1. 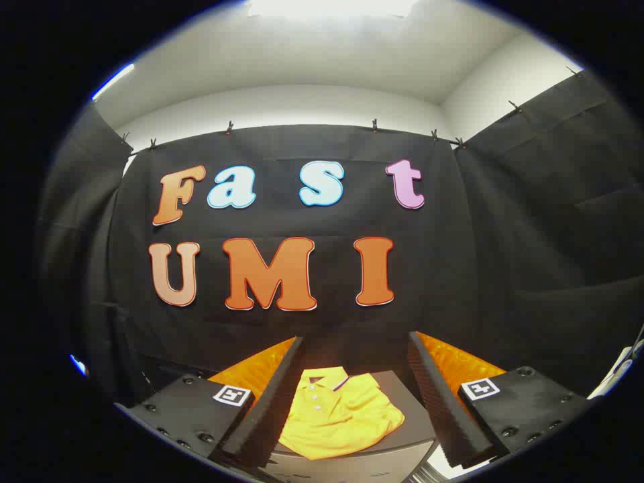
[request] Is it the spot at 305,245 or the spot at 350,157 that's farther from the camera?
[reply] the spot at 350,157
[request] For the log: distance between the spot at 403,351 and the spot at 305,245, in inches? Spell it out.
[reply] twenty-six inches
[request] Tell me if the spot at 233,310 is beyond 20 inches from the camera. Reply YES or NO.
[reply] YES
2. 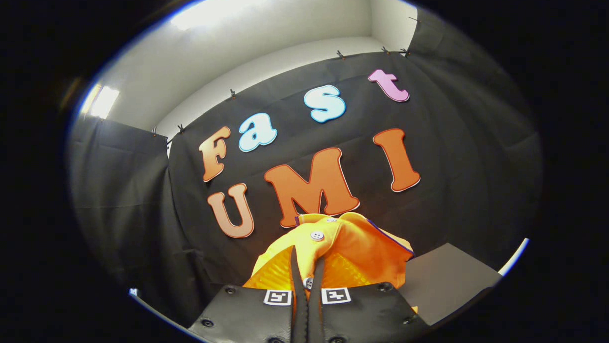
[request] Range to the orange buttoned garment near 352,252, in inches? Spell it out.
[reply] five inches
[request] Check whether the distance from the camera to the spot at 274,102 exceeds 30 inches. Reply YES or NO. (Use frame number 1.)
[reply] YES
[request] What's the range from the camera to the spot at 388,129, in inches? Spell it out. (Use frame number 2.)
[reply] twenty-seven inches
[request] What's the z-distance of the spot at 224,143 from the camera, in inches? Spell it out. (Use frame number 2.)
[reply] thirty-seven inches
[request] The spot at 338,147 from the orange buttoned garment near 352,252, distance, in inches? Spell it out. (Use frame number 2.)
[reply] twenty-six inches
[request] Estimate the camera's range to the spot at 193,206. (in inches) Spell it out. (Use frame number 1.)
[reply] thirty-six inches
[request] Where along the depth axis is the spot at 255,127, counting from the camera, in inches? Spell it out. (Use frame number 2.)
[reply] thirty-five inches
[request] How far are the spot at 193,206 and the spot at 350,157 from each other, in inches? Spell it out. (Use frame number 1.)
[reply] thirty-three inches
